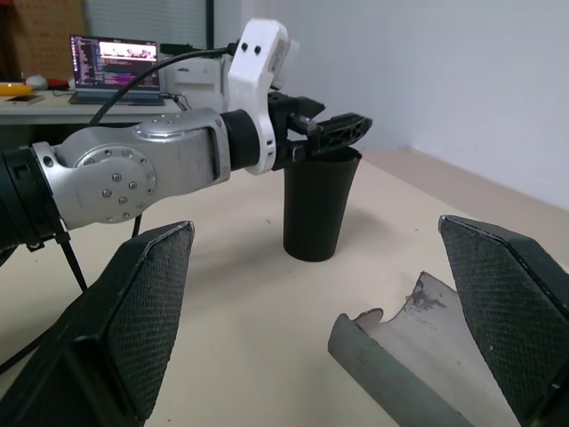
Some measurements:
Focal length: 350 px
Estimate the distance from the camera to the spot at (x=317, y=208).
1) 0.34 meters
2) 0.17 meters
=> 1) 0.34 meters
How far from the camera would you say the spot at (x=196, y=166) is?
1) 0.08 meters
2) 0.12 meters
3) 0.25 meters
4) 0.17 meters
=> 3) 0.25 meters
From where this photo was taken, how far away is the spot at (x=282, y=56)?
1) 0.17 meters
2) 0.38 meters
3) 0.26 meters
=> 3) 0.26 meters
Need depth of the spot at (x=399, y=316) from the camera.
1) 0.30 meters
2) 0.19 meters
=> 1) 0.30 meters
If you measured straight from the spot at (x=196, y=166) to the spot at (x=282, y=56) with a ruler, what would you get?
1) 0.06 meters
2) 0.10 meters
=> 2) 0.10 meters
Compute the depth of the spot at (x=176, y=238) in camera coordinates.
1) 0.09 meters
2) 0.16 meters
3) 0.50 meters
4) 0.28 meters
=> 1) 0.09 meters
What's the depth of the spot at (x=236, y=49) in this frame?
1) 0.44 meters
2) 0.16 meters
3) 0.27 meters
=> 3) 0.27 meters
